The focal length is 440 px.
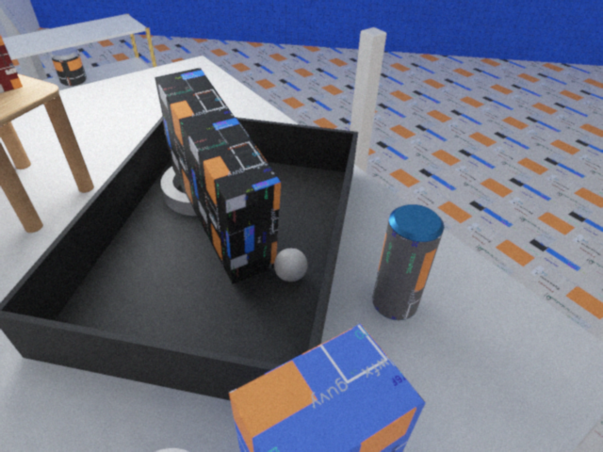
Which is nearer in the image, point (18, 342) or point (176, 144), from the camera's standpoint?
point (18, 342)

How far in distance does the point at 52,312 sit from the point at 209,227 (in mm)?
193

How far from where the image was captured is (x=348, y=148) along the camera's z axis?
672 mm

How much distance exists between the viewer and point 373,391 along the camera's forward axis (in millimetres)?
252

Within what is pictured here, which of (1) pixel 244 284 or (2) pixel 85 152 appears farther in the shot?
(2) pixel 85 152

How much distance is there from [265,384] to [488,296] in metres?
0.37

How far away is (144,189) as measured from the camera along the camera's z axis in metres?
0.65

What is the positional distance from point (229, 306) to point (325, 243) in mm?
155

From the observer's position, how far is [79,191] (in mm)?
657

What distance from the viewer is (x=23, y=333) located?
1.378ft

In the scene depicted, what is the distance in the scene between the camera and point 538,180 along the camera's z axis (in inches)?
87.57

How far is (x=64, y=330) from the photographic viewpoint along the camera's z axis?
15.68 inches

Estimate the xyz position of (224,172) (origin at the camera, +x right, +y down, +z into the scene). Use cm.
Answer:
(-7.5, -5.2, 43.1)

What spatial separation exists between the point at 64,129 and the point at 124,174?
99 millimetres

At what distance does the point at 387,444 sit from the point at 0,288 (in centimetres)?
48.7

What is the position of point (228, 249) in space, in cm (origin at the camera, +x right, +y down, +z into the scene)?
(-7.8, 2.5, 47.5)

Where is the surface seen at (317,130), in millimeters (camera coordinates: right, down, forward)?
(25, -143, 662)

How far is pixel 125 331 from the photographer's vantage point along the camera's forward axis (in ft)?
1.58

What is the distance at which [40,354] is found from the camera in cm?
44.4

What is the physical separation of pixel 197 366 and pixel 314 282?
18.8 centimetres

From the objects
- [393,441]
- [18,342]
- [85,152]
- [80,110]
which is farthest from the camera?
[80,110]

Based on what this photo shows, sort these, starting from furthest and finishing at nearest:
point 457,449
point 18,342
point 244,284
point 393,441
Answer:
1. point 244,284
2. point 18,342
3. point 457,449
4. point 393,441
